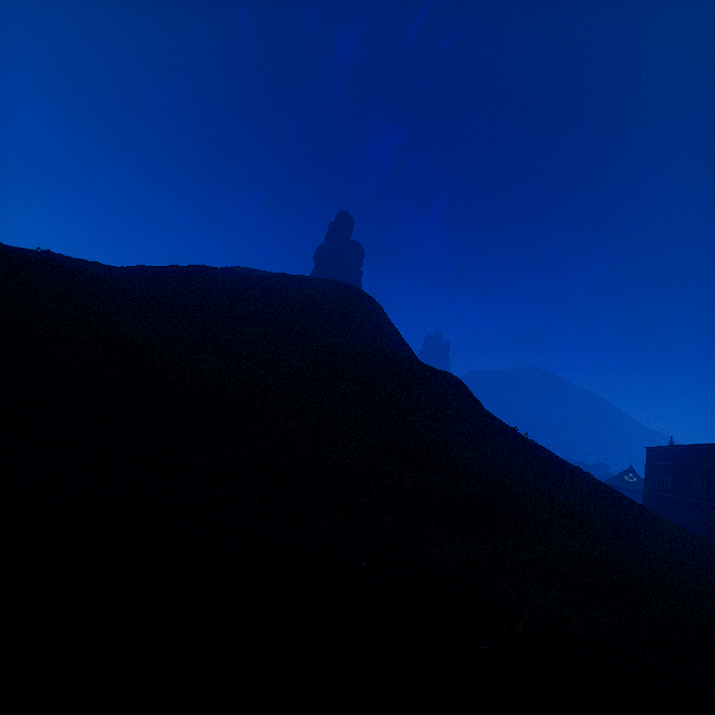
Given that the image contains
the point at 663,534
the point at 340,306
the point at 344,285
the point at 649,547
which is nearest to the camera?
the point at 649,547

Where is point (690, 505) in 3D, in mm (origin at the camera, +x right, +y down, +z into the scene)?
(37808, 16782, 40531)

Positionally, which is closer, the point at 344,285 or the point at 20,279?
the point at 20,279

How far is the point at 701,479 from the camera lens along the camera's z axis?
39.7m

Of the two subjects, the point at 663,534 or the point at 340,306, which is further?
the point at 340,306

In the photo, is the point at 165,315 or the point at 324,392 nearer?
the point at 324,392

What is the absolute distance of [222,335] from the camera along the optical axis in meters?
25.8

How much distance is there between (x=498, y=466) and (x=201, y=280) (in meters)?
31.5

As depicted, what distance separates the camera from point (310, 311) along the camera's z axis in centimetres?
3691

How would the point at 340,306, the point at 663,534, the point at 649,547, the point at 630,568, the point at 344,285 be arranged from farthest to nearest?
the point at 344,285 > the point at 340,306 > the point at 663,534 > the point at 649,547 > the point at 630,568

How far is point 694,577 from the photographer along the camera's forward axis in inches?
752

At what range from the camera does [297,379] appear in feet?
73.5

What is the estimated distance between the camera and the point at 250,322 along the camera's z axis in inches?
1150

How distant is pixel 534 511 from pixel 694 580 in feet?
28.6

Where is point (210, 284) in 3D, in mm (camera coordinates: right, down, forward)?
(-14537, -7241, 35375)

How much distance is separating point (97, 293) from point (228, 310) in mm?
9696

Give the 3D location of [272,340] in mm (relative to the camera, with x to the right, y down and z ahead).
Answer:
(-6600, -1337, 27609)

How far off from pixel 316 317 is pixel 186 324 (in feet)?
46.4

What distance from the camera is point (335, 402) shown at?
69.1ft

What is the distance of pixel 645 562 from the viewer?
19.7 metres

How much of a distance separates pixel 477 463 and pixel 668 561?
37.7ft

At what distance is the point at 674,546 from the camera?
24.1m

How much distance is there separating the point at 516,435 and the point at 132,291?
33104 millimetres
